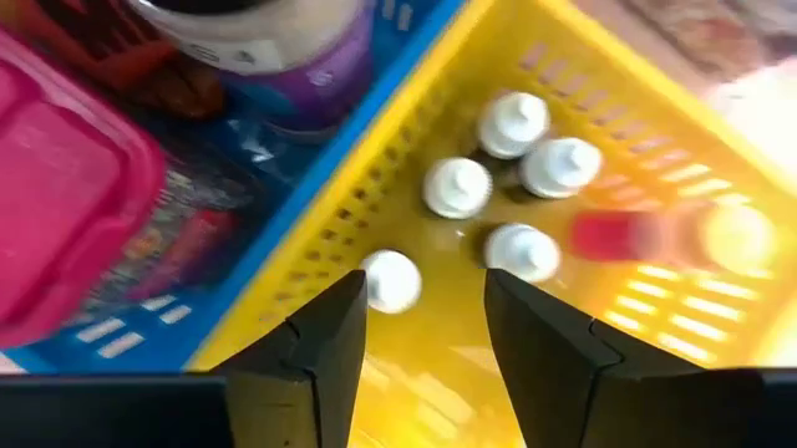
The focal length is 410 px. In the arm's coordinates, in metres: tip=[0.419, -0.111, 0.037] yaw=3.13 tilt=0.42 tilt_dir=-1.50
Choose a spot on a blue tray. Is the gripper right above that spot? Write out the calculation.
Blue tray: pixel (147, 340)
Spot straight below the gripper: (428, 278)
Gap right in the picture ≈ -0.078 m
Gap up in the picture ≈ -0.014 m
Picture right, in the arm's axes = (cos(yaw), sin(yaw)) = (cos(3.13), sin(3.13)) = (-1.000, 0.012)
Picture up, in the arm's axes = (-sin(yaw), cos(yaw)) = (-0.012, -1.000)
Move = gap right × picture right + gap up × picture up = -0.078 × (-1.000, 0.012) + (-0.014) × (-0.012, -1.000) = (0.078, 0.013) m
Goal = tip + move = (0.419, -0.111) + (0.078, 0.013) = (0.497, -0.098) m
Distance to move = √(0.078² + 0.013²) = 0.079 m
Lined up (within 0.02 m)? 0.079 ≥ 0.02, so no
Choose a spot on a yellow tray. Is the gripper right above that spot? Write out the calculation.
Yellow tray: pixel (527, 45)
Spot straight below the gripper: (428, 278)
Gap right in the picture ≈ 0.025 m
Gap up in the picture ≈ 0.067 m
Picture right, in the arm's axes = (cos(yaw), sin(yaw)) = (cos(3.13), sin(3.13)) = (-1.000, 0.012)
Picture up, in the arm's axes = (-sin(yaw), cos(yaw)) = (-0.012, -1.000)
Move = gap right × picture right + gap up × picture up = 0.025 × (-1.000, 0.012) + 0.067 × (-0.012, -1.000) = (-0.026, -0.067) m
Goal = tip + move = (0.419, -0.111) + (-0.026, -0.067) = (0.393, -0.178) m
Distance to move = √((-0.026)² + (-0.067)²) = 0.072 m
Lined up (within 0.02 m)? 0.072 ≥ 0.02, so no
